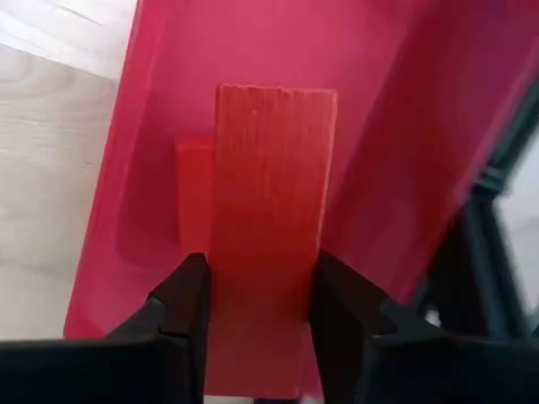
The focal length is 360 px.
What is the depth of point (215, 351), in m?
0.097
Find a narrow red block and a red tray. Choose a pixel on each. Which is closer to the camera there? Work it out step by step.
Narrow red block: at (276, 121), depth ≈ 8.1 cm
Red tray: at (428, 63), depth ≈ 15.6 cm
Comparison: 8.1 < 15.6
Closer: narrow red block
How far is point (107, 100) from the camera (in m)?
0.161
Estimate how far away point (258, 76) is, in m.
0.165
